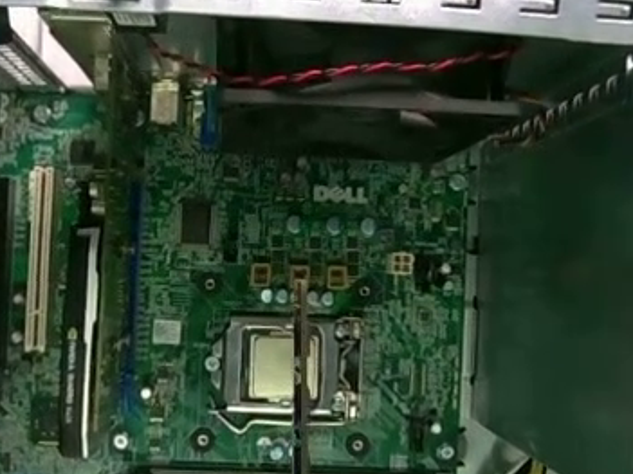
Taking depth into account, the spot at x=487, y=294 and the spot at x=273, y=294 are 103 millimetres apart.
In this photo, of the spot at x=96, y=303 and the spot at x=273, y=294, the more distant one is the spot at x=273, y=294.
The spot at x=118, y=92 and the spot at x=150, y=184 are 65 millimetres apart.
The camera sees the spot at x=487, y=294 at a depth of 349 millimetres.
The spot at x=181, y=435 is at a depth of 336 millimetres.
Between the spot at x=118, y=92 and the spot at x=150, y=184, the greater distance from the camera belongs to the spot at x=150, y=184.
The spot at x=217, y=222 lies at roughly 344 millimetres from the camera.
